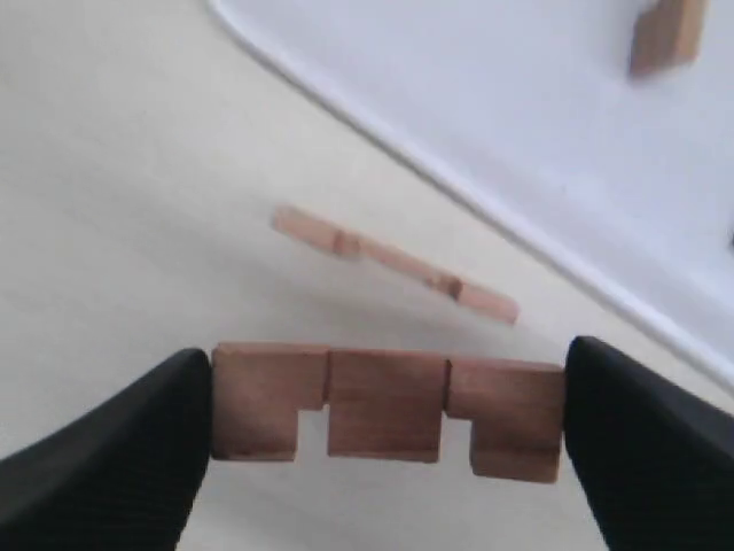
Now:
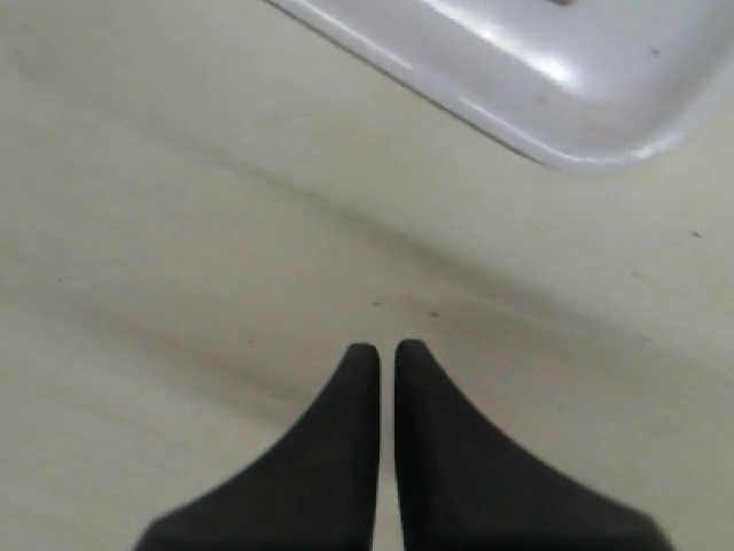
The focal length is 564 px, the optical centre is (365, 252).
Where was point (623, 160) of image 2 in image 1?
out of view
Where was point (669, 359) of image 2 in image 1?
out of view
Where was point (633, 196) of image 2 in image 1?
out of view
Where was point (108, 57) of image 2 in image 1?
[404, 277]
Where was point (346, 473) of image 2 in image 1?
on the gripper
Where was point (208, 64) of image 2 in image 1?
[496, 290]
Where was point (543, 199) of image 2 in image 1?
out of view
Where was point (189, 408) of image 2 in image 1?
out of view
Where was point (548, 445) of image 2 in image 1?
out of view
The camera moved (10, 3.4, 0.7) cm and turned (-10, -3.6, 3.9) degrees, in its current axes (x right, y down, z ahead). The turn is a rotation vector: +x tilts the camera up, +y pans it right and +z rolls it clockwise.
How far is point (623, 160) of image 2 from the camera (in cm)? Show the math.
Match in image 1: out of view, so can't triangulate
Estimated depth ≈ 16.9 cm
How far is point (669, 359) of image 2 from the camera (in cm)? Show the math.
Match in image 1: out of view, so can't triangulate
Estimated depth ≈ 18.8 cm
